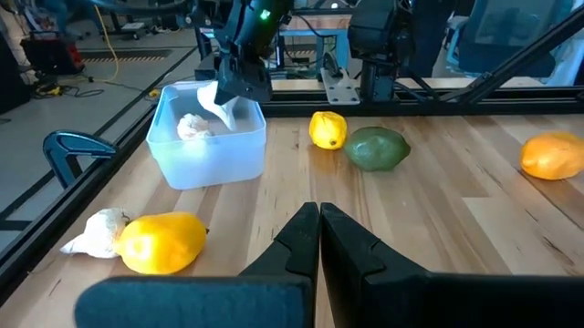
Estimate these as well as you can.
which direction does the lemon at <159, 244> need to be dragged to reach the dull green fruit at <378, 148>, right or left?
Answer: Right.
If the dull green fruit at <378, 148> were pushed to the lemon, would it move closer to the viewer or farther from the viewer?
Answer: Closer.
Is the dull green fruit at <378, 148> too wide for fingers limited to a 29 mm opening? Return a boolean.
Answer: True
